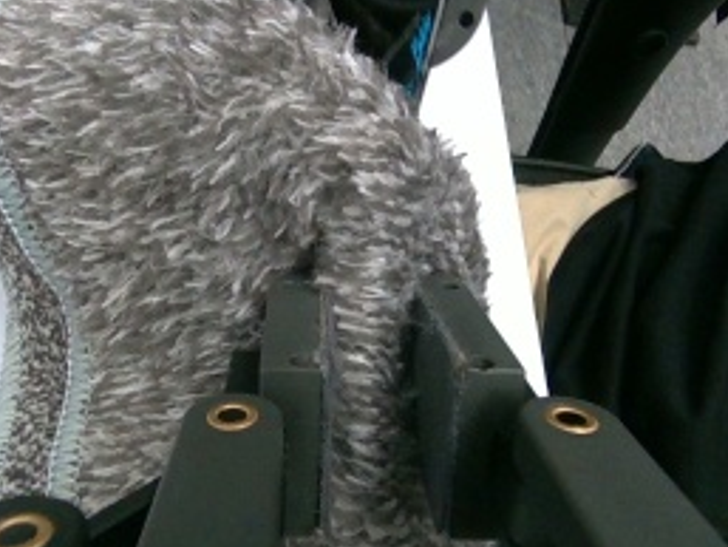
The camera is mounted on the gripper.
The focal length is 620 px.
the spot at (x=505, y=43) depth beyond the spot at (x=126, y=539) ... 112.0cm
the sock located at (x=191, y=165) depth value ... 9.7cm
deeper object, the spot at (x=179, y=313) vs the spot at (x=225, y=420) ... The spot at (x=179, y=313)
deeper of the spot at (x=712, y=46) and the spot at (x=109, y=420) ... The spot at (x=712, y=46)
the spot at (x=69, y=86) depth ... 9.7cm
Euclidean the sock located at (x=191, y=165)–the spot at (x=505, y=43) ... 119.7cm
